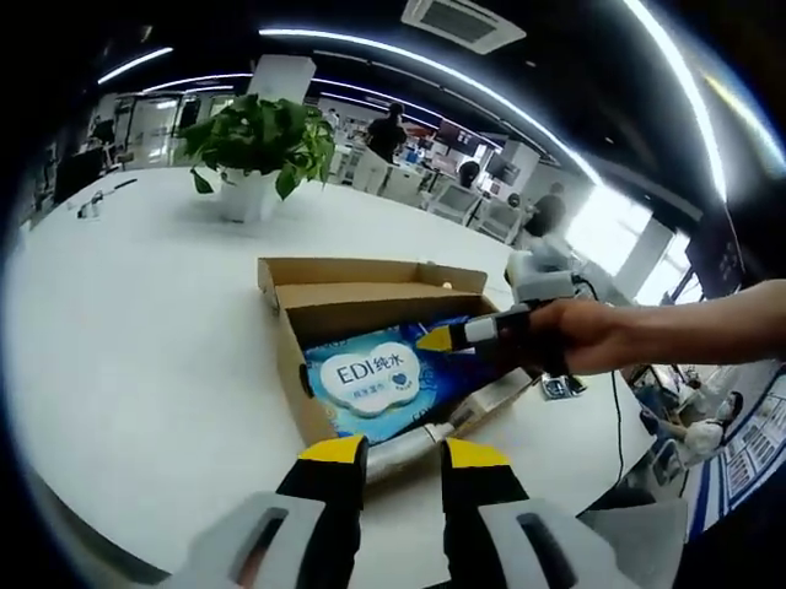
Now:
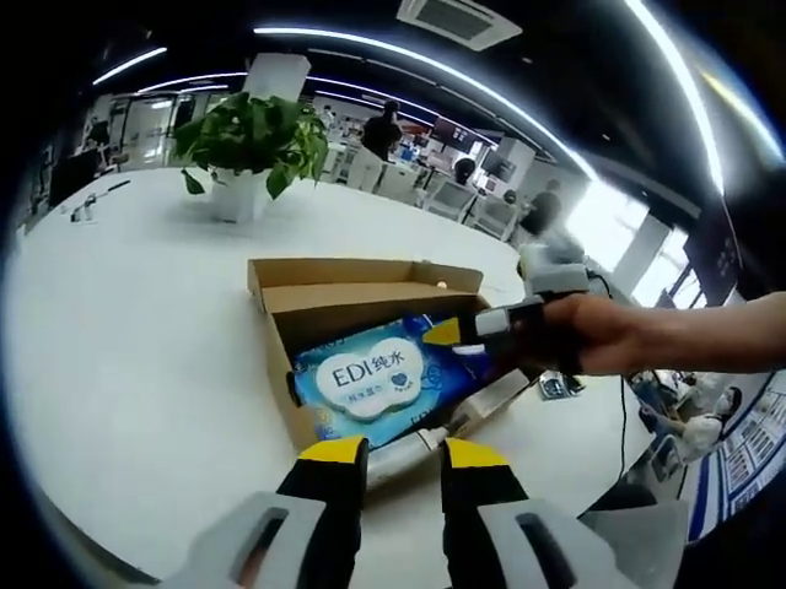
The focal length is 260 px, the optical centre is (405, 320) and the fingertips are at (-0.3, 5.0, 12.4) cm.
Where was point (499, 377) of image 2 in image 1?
[499, 376]
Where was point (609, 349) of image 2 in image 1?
[595, 348]
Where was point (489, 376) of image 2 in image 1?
[487, 376]
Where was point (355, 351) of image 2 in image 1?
[358, 351]
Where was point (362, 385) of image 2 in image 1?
[366, 383]
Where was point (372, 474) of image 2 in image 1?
[378, 465]
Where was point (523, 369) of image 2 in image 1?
[524, 368]
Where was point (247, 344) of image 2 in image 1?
[256, 341]
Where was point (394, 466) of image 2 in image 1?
[400, 458]
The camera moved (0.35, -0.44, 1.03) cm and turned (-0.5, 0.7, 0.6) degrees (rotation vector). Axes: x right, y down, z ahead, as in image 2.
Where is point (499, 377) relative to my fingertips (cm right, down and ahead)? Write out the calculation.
Match in image 1: (499, 376)
Lens distortion: small
With the camera's turn undone = (499, 376) rotated by (0.5, -0.7, -0.6) degrees = (496, 372)
Shift in y = 372 - 377 = -5 px, too small to triangulate
Depth ≈ 28.9 cm
Right of the camera ≈ 11.2 cm
Down from the camera ≈ 6.8 cm
From the fingertips = (right, down, depth) - fingertips = (11.2, 6.8, 28.9) - (-0.3, 5.0, 12.4) = (11.5, 1.8, 16.5) cm
Between the fingers? no
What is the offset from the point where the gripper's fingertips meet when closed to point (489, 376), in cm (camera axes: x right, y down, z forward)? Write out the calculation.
Match in image 1: (487, 376)
Lens distortion: small
With the camera's turn undone = (487, 376) rotated by (0.5, -0.7, -0.6) degrees = (484, 373)
Shift in x = 484 - 489 = -5 px, too small to triangulate
Depth ≈ 28.5 cm
Right of the camera ≈ 9.8 cm
Down from the camera ≈ 6.5 cm
From the fingertips = (right, down, depth) - fingertips = (9.8, 6.5, 28.5) - (-0.3, 5.0, 12.4) = (10.1, 1.5, 16.1) cm
Between the fingers? no
